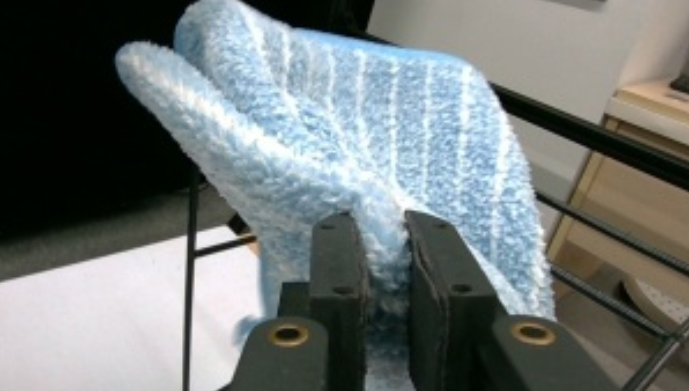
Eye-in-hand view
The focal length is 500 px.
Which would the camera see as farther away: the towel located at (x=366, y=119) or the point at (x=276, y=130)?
the towel located at (x=366, y=119)
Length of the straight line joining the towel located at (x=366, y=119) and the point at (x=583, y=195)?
52.0 in
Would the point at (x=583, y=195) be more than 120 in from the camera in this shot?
no
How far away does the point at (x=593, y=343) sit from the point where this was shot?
59.5 in
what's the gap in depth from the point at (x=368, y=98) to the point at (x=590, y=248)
46.1 in
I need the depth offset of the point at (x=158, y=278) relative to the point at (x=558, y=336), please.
17.8 in
